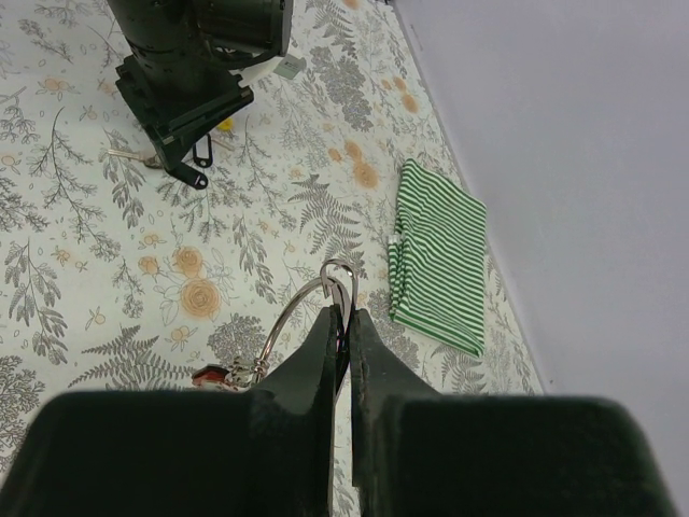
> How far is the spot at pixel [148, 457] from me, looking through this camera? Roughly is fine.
Around 0.03 metres.
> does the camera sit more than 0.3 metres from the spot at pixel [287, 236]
Yes.
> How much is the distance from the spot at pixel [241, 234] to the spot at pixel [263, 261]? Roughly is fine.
Around 0.04 metres.
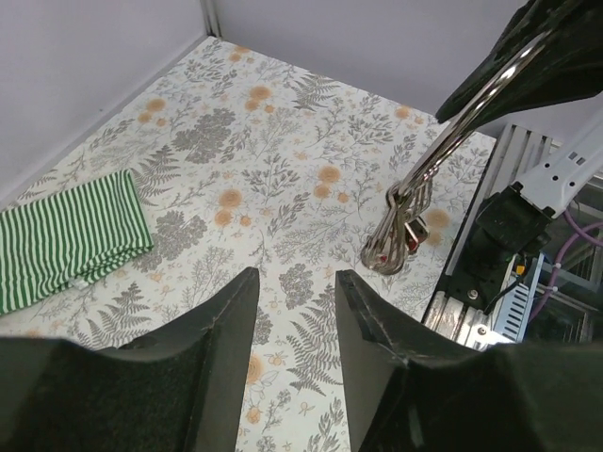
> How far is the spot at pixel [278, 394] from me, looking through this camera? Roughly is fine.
Around 0.48 metres.
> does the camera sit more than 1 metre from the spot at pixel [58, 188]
No.
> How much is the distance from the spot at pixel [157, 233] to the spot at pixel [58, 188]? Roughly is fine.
Around 0.22 metres.
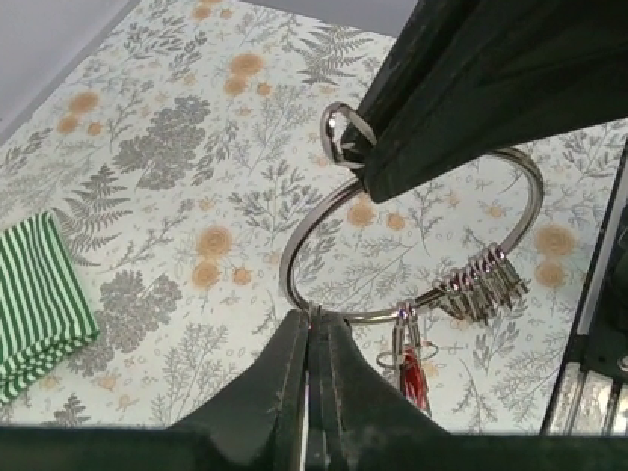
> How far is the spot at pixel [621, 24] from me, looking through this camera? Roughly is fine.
Around 0.12 metres.
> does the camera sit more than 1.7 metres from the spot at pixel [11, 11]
No.
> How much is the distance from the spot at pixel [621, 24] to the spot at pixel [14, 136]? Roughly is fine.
Around 0.79 metres.
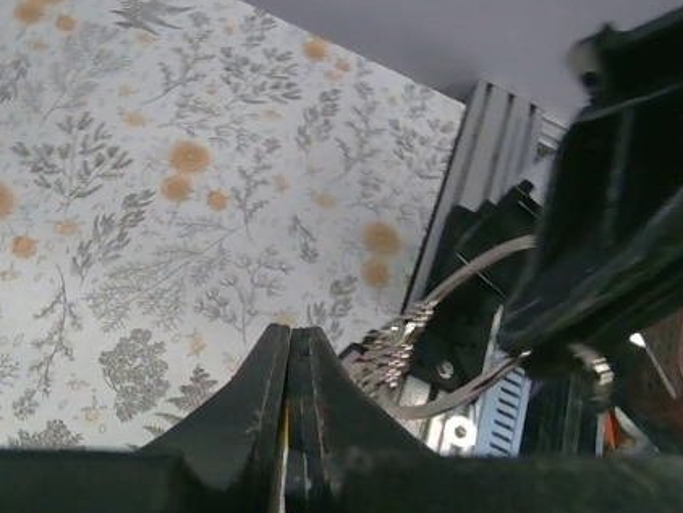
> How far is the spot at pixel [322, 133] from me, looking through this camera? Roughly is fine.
Around 0.67 metres.
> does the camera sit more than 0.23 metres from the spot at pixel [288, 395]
No.
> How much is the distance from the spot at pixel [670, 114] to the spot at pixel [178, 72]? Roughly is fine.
Around 0.57 metres.
